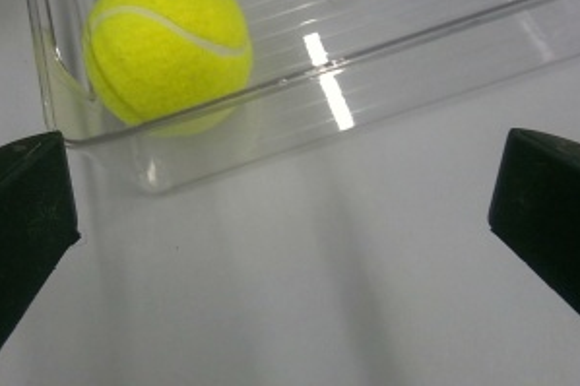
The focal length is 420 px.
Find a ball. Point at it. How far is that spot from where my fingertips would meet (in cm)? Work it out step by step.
Where the fingertips would meet: at (284, 177), depth ~ 11.2 cm
Ball: at (167, 45), depth ~ 14.5 cm
Forward = object depth - fingertip depth = 14.5 - 11.2 = 3.3 cm
Right of the fingertips ~ -3.8 cm
Down from the fingertips ~ -4.3 cm
Straight-line distance = sqrt(forward**2 + right**2 + down**2) = sqrt(3.3**2 + (-3.8)**2 + (-4.3)**2) = 6.6 cm
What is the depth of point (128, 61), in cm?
14.6
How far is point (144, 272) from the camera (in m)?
0.186
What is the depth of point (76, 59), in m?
0.223
